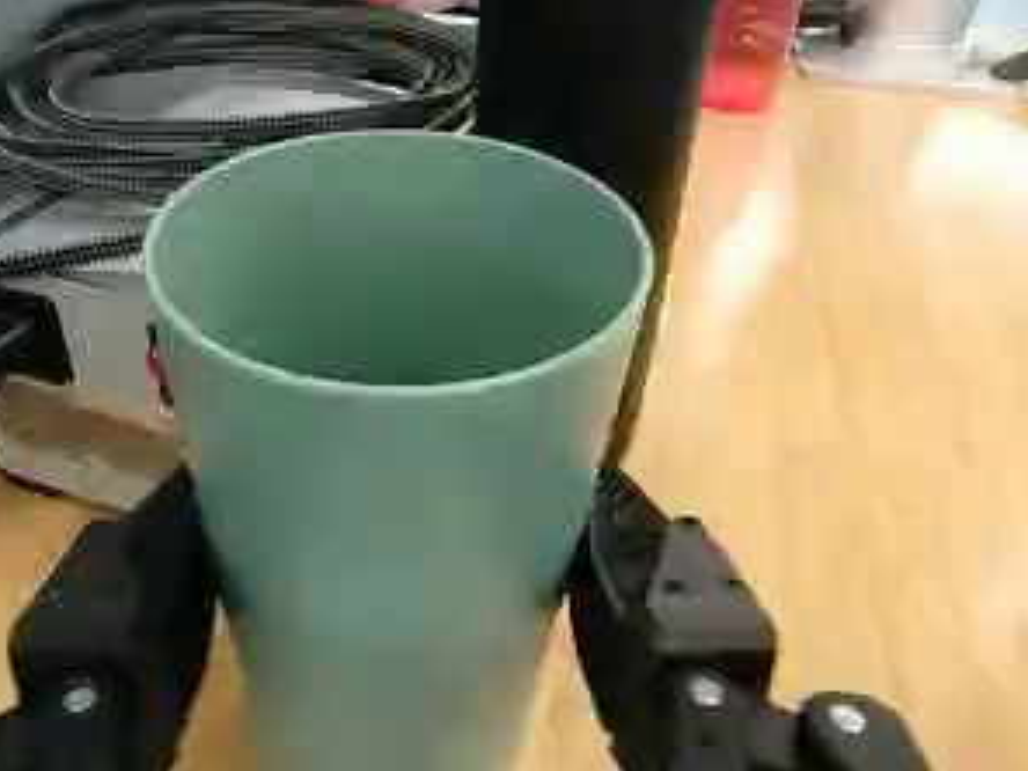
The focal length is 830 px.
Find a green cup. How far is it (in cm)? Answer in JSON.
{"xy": [394, 310], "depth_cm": 18.3}
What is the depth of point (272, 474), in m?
0.122
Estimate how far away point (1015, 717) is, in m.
0.251
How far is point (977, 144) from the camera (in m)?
0.639
